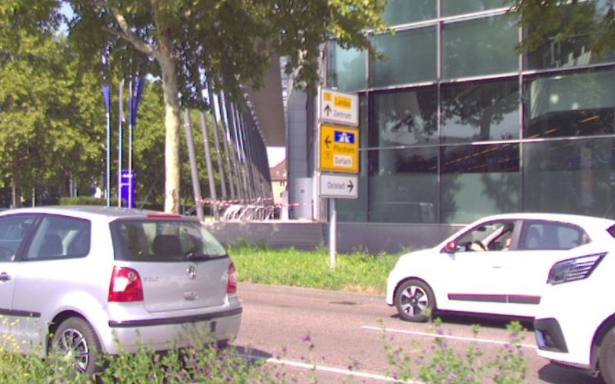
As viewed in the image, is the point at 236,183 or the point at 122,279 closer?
the point at 122,279

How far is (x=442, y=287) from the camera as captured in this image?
1094cm

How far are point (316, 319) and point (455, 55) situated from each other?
67.0 ft

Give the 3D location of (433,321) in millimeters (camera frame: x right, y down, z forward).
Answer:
(1732, 1752, 11128)

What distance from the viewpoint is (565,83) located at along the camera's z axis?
31.4 metres

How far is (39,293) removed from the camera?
19.9ft

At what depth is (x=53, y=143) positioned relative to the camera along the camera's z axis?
1897 inches

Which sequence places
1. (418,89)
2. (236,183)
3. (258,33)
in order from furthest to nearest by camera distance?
(236,183)
(418,89)
(258,33)

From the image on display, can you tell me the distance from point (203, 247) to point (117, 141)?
48.5 metres

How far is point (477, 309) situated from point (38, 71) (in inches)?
1828

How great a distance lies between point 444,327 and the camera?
11091 mm

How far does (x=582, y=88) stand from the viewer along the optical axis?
102 feet

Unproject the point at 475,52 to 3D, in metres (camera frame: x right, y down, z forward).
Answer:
(6.30, -5.14, 30.38)

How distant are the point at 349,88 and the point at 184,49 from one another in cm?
819

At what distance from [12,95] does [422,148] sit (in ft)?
98.2

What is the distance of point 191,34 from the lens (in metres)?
22.2

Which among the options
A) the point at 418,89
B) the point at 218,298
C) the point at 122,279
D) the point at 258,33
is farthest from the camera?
the point at 418,89

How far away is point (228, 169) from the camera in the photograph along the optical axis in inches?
2381

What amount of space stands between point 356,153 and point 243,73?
21.7ft

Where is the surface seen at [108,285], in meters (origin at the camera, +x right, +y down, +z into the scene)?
(-1.49, 0.68, 5.76)

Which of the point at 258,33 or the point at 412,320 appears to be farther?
the point at 258,33

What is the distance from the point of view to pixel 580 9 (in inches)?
565

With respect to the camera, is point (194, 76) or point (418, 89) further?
point (418, 89)
